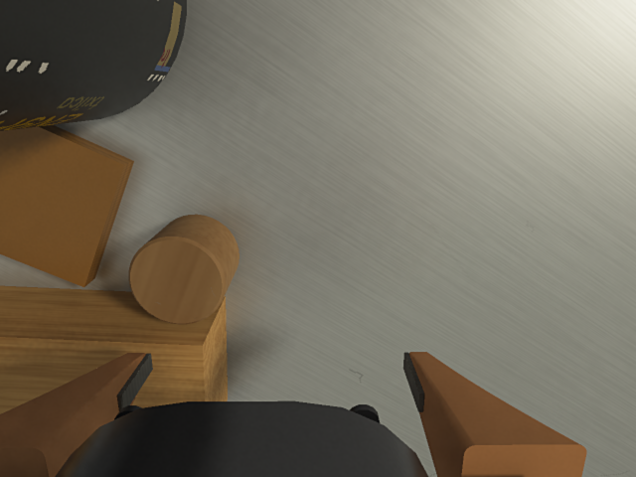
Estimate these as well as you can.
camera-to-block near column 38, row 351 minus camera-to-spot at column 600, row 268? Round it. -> approximately -3 centimetres
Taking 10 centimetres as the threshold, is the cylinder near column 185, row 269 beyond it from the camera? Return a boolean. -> true
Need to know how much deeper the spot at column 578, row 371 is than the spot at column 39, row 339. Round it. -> approximately 4 centimetres
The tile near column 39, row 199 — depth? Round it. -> approximately 14 centimetres
